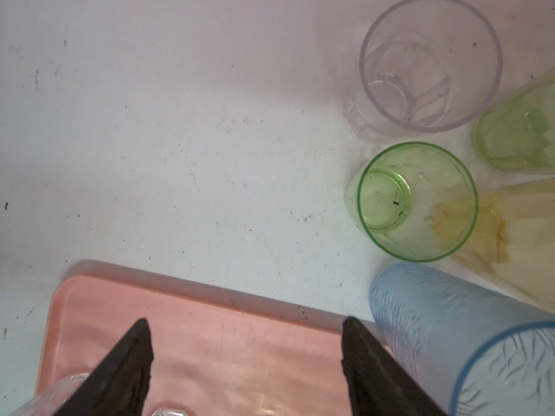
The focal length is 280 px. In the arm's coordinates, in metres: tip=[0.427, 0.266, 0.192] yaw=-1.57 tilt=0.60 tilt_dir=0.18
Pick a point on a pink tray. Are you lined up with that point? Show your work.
Pink tray: at (245, 368)
Spot straight below the gripper: (268, 255)
Gap right in the image ≈ -0.021 m
Gap up in the image ≈ -0.097 m
Image right, in the arm's axes = (cos(yaw), sin(yaw)) = (cos(-1.57), sin(-1.57)) = (0.001, -1.000)
Image up, in the arm's axes = (-sin(yaw), cos(yaw)) = (1.000, 0.001)
Move = gap right × image right + gap up × image up = -0.021 × (0.001, -1.000) + (-0.097) × (1.000, 0.001) = (-0.097, 0.021) m
New position = tip + move = (0.427, 0.266) + (-0.097, 0.021) = (0.330, 0.287) m
Distance to move = √((-0.097)² + 0.021²) = 0.099 m
Lined up (within 0.02 m)? 0.099 ≥ 0.02, so no
